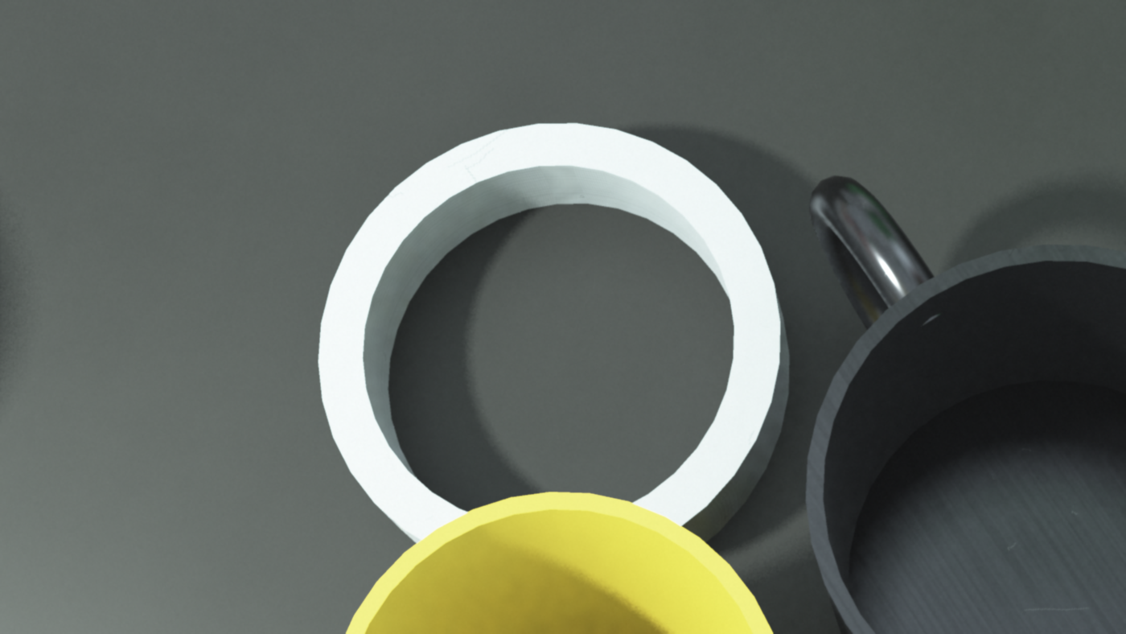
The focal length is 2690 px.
What distance is the mug at 971,435 from the camera at? Answer: The mug at 971,435 lies at roughly 54.3 centimetres from the camera.
Depth reading at the point at 658,450? Answer: From where the picture was taken, the point at 658,450 is about 55.7 centimetres away.
From this vantage point, how far off is the point at 351,436? Answer: The z-distance from the camera to the point at 351,436 is 54.3 centimetres.
Could you estimate how far the point at 526,602 is from the camera? Answer: From where the picture was taken, the point at 526,602 is about 50.3 centimetres away.
Looking at this photo, is the point at 848,444 or the point at 310,409 farther from where the picture was taken? Answer: Looking at the point at 848,444 and the point at 310,409, the one further back is the point at 310,409.
